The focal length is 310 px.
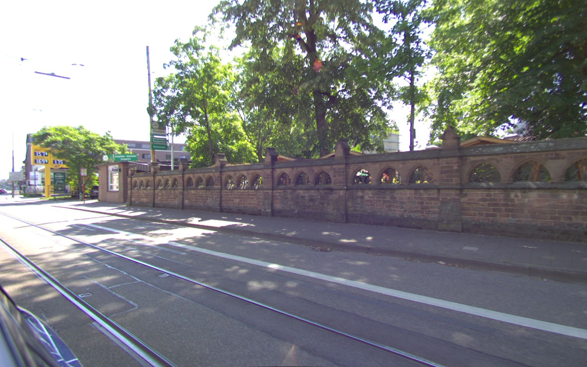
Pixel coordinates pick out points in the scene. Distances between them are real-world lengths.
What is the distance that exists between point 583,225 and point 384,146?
1301cm

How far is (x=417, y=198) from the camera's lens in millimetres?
8906

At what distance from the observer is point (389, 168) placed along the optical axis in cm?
965

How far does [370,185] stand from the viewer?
9.98 metres

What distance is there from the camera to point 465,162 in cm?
815

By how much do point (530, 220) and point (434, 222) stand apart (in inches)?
83.8

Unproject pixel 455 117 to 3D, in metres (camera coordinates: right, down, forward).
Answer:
(17.12, -6.48, 31.31)

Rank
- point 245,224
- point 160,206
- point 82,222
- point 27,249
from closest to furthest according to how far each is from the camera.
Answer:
point 27,249
point 245,224
point 82,222
point 160,206

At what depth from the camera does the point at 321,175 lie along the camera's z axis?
37.2 feet

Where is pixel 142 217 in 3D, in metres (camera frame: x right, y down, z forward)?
(-7.34, 1.73, 15.29)

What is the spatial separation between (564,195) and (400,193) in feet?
12.1

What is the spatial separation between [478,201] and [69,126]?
41.0 meters

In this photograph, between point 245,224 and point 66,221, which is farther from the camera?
point 66,221

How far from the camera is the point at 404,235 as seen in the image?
26.9ft

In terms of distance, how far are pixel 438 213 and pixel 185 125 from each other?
15428 millimetres

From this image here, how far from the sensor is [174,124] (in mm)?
19280

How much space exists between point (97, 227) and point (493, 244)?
1304 cm

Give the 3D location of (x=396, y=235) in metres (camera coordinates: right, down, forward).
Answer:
(2.91, 1.40, 8.26)

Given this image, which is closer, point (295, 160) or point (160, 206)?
point (295, 160)

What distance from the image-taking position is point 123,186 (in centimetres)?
2561

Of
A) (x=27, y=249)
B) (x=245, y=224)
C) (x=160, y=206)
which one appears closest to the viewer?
(x=27, y=249)

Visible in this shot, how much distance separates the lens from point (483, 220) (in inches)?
309

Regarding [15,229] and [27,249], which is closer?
[27,249]
